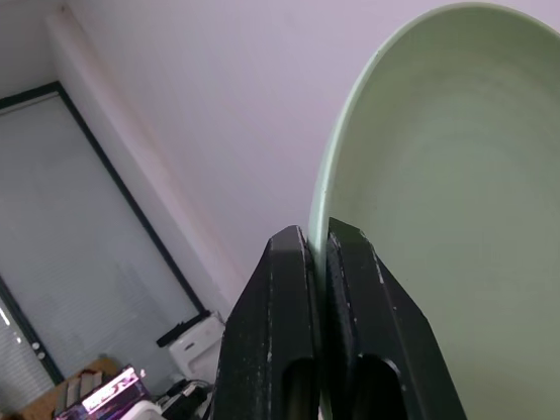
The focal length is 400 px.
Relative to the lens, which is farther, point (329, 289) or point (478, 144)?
point (478, 144)

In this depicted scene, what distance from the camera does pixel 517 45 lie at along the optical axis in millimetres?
145

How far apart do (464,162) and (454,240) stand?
2.9 cm

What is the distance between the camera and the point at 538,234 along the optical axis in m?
0.155

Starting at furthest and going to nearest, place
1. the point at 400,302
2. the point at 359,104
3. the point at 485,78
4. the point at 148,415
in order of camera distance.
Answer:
the point at 148,415 → the point at 485,78 → the point at 359,104 → the point at 400,302

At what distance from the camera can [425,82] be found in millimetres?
130

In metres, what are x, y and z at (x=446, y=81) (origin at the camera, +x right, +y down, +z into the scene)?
(0.057, -0.044, 0.136)

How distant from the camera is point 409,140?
0.425 ft

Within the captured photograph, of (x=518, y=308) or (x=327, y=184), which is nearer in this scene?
(x=327, y=184)

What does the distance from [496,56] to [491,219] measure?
2.34 inches

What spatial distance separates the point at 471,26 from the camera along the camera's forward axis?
12.9 cm

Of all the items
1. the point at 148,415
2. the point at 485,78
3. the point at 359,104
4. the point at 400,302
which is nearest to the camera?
the point at 400,302

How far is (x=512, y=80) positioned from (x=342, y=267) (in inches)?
4.96

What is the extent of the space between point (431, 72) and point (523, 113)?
0.054 m

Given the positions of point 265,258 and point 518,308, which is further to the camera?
point 518,308

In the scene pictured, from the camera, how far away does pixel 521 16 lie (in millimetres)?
137

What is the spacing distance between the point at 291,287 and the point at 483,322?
0.099 m

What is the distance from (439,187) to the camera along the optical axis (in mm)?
134

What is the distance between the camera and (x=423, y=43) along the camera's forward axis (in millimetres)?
121

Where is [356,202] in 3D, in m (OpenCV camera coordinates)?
(0.022, -0.002, 0.115)

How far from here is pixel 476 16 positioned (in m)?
0.127

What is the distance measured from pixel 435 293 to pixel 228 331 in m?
0.086

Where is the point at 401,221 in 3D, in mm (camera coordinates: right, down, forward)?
(38, 4, 126)
